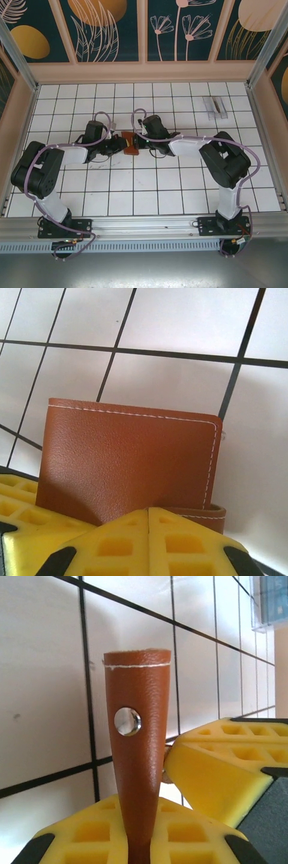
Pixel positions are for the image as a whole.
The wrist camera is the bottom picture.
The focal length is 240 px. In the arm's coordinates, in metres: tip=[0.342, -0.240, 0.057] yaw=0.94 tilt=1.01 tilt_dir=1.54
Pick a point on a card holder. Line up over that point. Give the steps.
Card holder: at (136, 756)
Going straight down, the gripper lands at: (67, 789)
Offset right in the image ≈ -0.034 m (measured parallel to the ground, though from here the point appears right of the landing spot)
Offset up in the image ≈ 0.025 m
Image right, in the arm's axes = (cos(yaw), sin(yaw)) = (cos(0.94), sin(0.94)) = (0.590, 0.808)
Image up, in the arm's axes = (-sin(yaw), cos(yaw)) = (-0.808, 0.590)
Move = offset right × image right + offset up × image up = -0.034 × (0.590, 0.808) + 0.025 × (-0.808, 0.590) = (-0.040, -0.013) m
Goal = tip + move = (0.342, -0.240) + (-0.040, -0.013) = (0.302, -0.253) m
Length of the move = √((-0.040)² + (-0.013)²) = 0.042 m
Lined up to begin with (within 0.02 m)? 0.042 ≥ 0.02, so no
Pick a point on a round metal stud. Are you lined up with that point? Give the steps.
Round metal stud: at (127, 721)
Going straight down, the gripper lands at: (67, 789)
Offset right in the image ≈ -0.037 m (measured parallel to the ground, though from here the point appears right of the landing spot)
Offset up in the image ≈ 0.032 m
Image right, in the arm's axes = (cos(yaw), sin(yaw)) = (cos(0.94), sin(0.94)) = (0.590, 0.808)
Image up, in the arm's axes = (-sin(yaw), cos(yaw)) = (-0.808, 0.590)
Move = offset right × image right + offset up × image up = -0.037 × (0.590, 0.808) + 0.032 × (-0.808, 0.590) = (-0.048, -0.011) m
Goal = tip + move = (0.342, -0.240) + (-0.048, -0.011) = (0.294, -0.251) m
Length of the move = √((-0.048)² + (-0.011)²) = 0.049 m
Lined up (within 0.02 m)? 0.049 ≥ 0.02, so no
